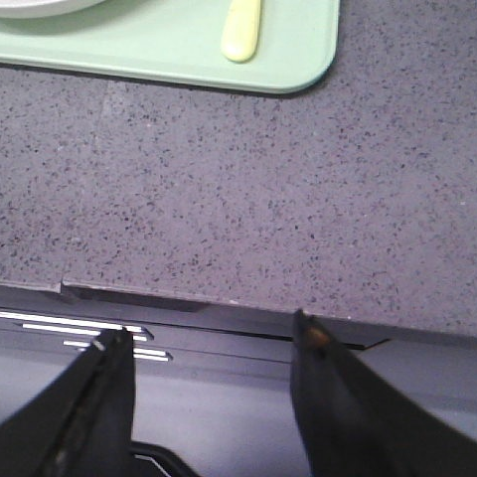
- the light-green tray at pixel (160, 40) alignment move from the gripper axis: 0.031 meters left, then 0.072 meters up.
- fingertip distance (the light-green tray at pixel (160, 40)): 0.260 meters.
